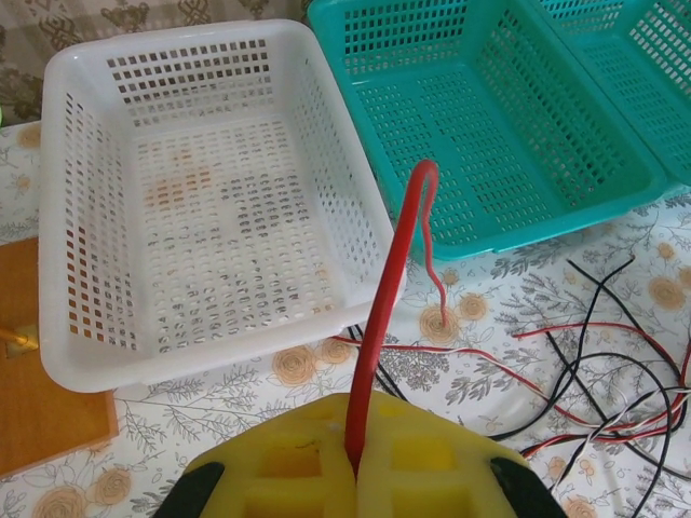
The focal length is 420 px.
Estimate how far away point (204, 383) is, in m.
0.381
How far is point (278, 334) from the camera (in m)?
0.300
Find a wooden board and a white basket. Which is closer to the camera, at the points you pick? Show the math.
Wooden board: pixel (49, 421), depth: about 34.4 cm
White basket: pixel (214, 232), depth: about 44.4 cm
Compare the depths: 34.4 < 44.4
Closer to the camera: wooden board
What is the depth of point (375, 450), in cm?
6.7
